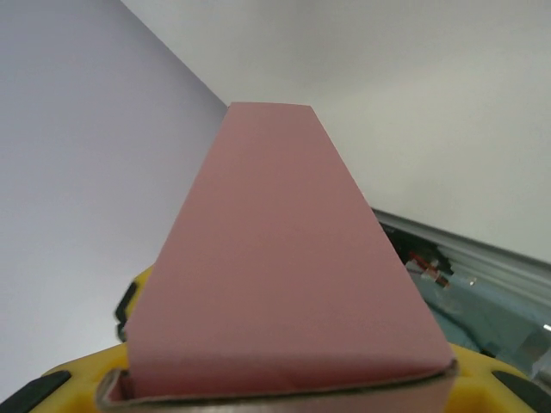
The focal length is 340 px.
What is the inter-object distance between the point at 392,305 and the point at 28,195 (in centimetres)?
71.2

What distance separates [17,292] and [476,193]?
72.7 cm

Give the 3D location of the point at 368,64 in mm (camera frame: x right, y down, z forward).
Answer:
(62, -97, 230)

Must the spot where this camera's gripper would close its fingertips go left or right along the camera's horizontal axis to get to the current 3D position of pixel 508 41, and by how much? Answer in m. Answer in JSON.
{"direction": "right", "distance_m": 0.098}

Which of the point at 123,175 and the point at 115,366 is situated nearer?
the point at 115,366

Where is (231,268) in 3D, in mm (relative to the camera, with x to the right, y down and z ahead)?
(-10, 13, 70)

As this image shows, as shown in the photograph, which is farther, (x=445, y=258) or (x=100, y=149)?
(x=100, y=149)

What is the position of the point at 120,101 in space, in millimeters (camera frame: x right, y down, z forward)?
(-305, -204, 651)

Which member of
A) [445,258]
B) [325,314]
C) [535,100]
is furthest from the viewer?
[445,258]

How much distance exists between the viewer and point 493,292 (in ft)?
1.37

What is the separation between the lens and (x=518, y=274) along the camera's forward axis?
0.32 meters

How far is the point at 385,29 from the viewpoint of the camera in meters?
0.19

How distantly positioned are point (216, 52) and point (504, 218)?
399 mm

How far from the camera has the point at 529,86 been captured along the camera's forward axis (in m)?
0.15

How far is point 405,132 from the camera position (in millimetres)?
267

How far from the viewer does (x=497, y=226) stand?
0.928ft

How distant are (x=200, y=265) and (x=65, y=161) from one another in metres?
0.67

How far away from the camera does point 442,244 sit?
0.42m

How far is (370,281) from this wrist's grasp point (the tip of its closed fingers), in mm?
37

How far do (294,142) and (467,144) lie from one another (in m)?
0.15

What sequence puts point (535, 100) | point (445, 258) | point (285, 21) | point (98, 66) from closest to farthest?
point (535, 100)
point (285, 21)
point (445, 258)
point (98, 66)

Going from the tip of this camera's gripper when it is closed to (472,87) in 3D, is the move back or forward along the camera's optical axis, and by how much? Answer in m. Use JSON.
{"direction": "forward", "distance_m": 0.085}

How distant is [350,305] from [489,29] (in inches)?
5.83

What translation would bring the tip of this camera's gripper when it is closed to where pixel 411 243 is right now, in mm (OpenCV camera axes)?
(197, 21, 404)

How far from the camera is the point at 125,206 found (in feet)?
2.16

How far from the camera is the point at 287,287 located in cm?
6.6

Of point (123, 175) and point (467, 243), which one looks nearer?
point (467, 243)
